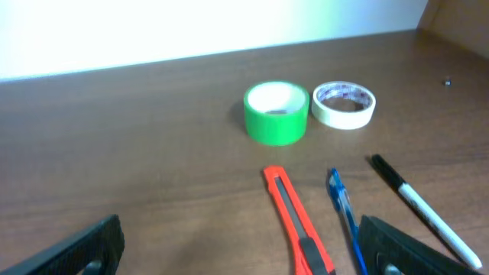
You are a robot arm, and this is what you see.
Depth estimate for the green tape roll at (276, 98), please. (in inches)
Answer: 15.1 inches.
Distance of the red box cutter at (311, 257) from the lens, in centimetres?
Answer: 21.4 centimetres.
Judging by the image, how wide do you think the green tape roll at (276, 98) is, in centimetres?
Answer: 8.3 centimetres.
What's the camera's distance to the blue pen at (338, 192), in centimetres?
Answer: 26.8 centimetres.
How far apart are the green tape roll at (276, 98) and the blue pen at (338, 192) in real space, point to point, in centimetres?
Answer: 17.4 centimetres.
